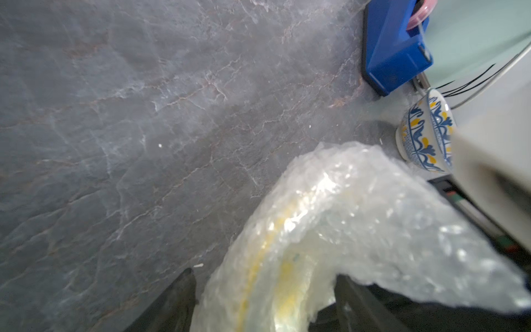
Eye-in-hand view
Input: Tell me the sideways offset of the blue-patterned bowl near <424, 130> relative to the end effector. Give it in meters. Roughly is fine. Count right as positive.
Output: 0.21
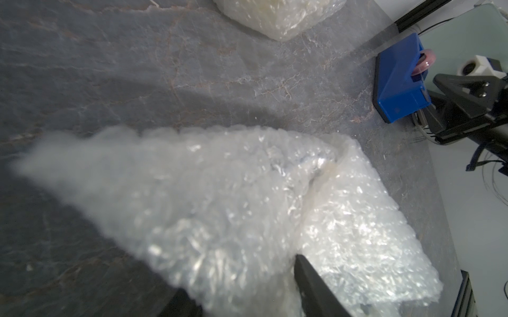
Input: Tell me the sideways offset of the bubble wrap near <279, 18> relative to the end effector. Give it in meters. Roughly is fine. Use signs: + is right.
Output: 0.02
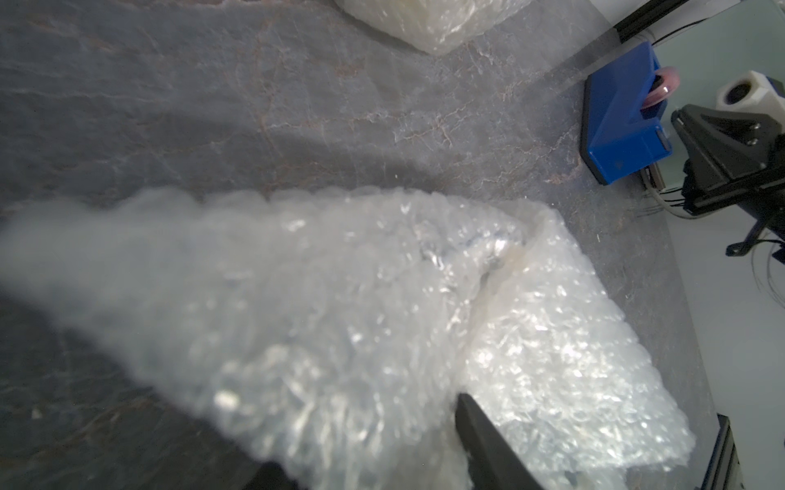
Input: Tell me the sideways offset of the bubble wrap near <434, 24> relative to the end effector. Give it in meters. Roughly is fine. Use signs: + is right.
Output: 0.02
